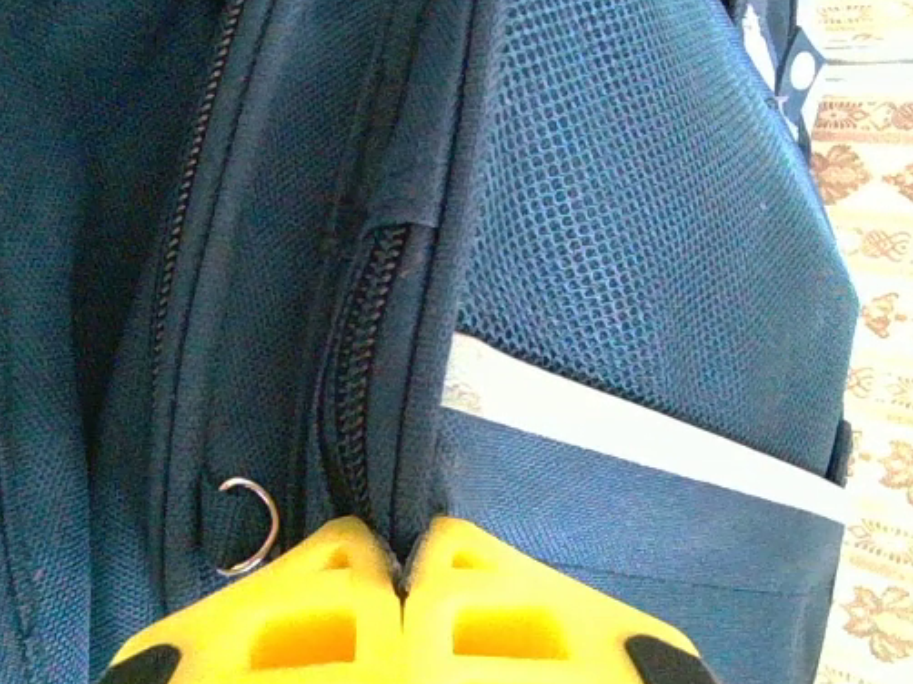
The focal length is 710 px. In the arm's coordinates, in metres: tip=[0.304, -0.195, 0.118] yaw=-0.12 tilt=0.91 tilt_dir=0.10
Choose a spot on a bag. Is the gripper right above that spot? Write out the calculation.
Bag: at (577, 182)
Spot straight below the gripper: (320, 521)
Gap right in the image ≈ 0.036 m
Gap up in the image ≈ 0.046 m
Image right, in the arm's axes = (cos(yaw), sin(yaw)) = (cos(-0.12), sin(-0.12)) = (0.993, -0.120)
Image up, in the arm's axes = (-sin(yaw), cos(yaw)) = (0.120, 0.993)
Move = gap right × image right + gap up × image up = 0.036 × (0.993, -0.120) + 0.046 × (0.120, 0.993) = (0.041, 0.041) m
Target = tip + move = (0.304, -0.195) + (0.041, 0.041) = (0.345, -0.154) m
Distance to move = √(0.041² + 0.041²) = 0.058 m
Lined up (within 0.02 m)? 0.058 ≥ 0.02, so no
